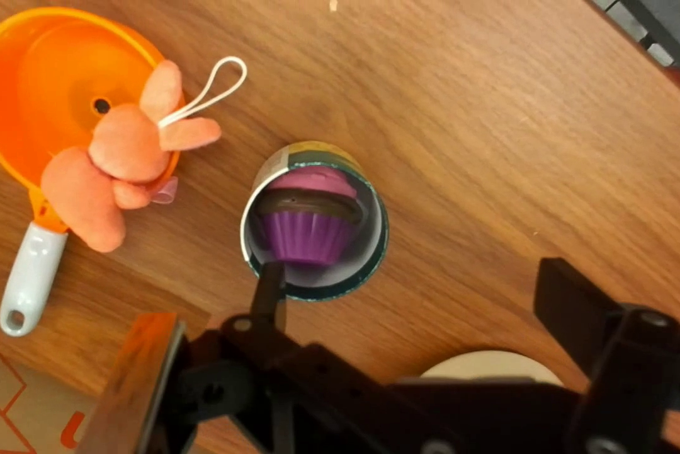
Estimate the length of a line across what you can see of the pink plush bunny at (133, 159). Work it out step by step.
Real size ≈ 4.5 cm
Opposite edges: (99, 120), (169, 200)
Size in pixels = √((169 - 99)² + (200 - 120)²) = 106 px
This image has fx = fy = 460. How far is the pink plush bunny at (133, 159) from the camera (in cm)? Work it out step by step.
Depth = focal length × real size / size in pixels = 460 × 4.5 / 106 = 19.5 cm
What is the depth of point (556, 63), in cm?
24.2
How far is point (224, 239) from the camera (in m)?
0.262
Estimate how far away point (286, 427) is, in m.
0.097
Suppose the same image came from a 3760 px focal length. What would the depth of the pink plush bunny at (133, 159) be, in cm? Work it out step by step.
Depth = focal length × real size / size in pixels = 3760 × 4.5 / 106 = 159.6 cm
